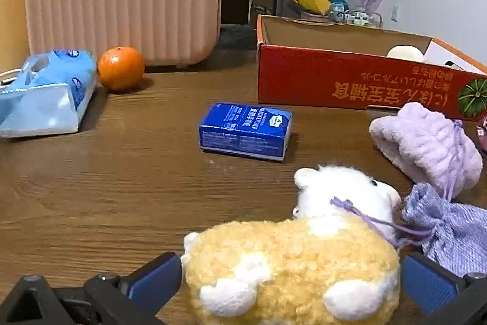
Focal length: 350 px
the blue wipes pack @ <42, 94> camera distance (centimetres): 26.9
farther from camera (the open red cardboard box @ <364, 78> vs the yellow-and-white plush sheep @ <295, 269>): open red cardboard box
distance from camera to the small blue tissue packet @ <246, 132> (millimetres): 280
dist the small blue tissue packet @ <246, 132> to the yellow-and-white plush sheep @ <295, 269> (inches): 6.7
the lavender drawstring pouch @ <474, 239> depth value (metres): 0.179
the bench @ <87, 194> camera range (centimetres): 23.1
